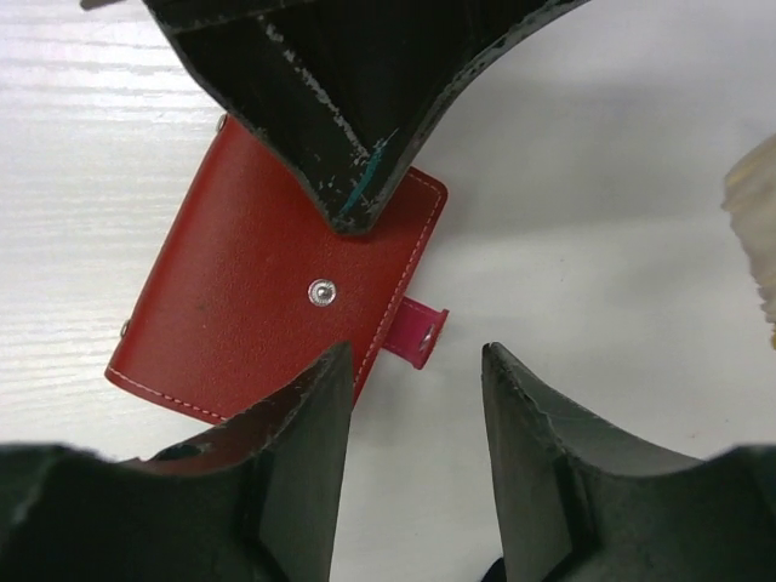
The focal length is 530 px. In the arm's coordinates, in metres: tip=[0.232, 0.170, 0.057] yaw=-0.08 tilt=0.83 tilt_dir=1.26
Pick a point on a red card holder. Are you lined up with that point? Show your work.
Red card holder: pixel (264, 290)
Going straight down, the gripper lands at: (394, 333)
Offset right in the picture ≈ -0.042 m
Offset up in the picture ≈ 0.017 m
Picture right, in the arm's axes = (cos(yaw), sin(yaw)) = (cos(-0.08), sin(-0.08)) = (0.997, -0.080)
Picture up, in the arm's axes = (-sin(yaw), cos(yaw)) = (0.080, 0.997)
Move = offset right * picture right + offset up * picture up = -0.042 * (0.997, -0.080) + 0.017 * (0.080, 0.997) = (-0.041, 0.020) m
New position = tip + move = (0.232, 0.170) + (-0.041, 0.020) = (0.191, 0.190) m
Length of the move = sqrt((-0.041)^2 + 0.020^2) = 0.046 m
Lined up (within 0.02 m)? 0.046 >= 0.02, so no
